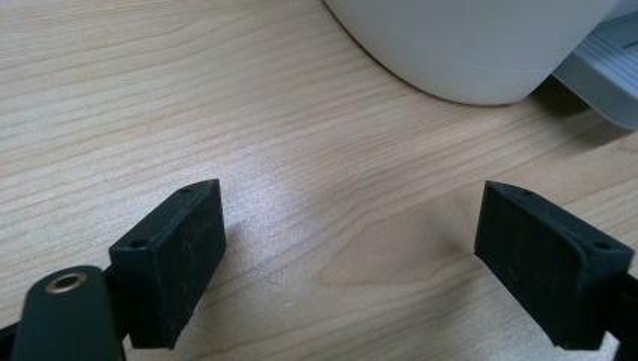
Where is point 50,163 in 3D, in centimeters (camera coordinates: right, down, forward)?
(-9.3, -0.6, 11.2)

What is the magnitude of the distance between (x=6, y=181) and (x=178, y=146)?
5.5cm

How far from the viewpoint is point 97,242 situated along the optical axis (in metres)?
0.100

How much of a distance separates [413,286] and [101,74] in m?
0.144

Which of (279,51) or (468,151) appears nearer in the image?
(468,151)

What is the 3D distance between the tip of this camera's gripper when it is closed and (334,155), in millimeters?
19

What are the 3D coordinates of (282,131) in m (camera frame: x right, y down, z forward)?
(-0.014, -0.019, 0.124)

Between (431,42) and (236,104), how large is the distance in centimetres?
7.6

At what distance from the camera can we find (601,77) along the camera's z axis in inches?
4.16

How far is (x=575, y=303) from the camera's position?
0.060 metres

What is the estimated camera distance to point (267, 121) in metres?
0.126

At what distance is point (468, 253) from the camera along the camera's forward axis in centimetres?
10.5

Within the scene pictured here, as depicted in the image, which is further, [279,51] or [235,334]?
[279,51]

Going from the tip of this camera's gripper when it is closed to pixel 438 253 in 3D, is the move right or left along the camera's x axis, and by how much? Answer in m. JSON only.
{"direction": "right", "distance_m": 0.029}

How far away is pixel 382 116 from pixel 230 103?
0.060 meters

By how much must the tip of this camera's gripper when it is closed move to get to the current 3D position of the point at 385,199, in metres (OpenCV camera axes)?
(0.013, -0.001, -0.001)

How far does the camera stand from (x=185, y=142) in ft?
0.391

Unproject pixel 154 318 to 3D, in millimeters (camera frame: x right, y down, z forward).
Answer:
(-32, 26, 62)

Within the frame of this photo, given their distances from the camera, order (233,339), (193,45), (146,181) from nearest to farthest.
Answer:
(233,339), (146,181), (193,45)

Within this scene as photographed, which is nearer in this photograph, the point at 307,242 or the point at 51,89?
the point at 307,242

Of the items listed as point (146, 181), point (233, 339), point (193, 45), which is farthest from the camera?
point (193, 45)

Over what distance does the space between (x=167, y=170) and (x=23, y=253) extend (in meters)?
0.047

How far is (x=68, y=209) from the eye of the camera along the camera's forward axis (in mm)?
104

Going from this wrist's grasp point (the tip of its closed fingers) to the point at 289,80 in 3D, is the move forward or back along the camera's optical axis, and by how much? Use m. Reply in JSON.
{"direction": "forward", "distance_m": 0.023}

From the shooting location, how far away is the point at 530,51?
10.5 cm

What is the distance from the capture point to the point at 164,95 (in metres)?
0.129

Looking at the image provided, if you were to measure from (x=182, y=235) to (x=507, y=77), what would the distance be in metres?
0.118
